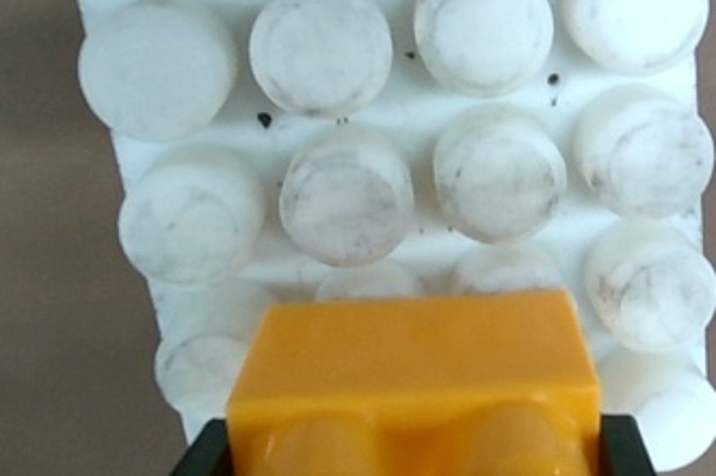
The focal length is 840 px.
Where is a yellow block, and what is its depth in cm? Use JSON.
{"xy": [422, 422], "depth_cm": 13.5}
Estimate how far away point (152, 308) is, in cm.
19.4
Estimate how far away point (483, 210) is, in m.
0.17
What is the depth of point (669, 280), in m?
0.18
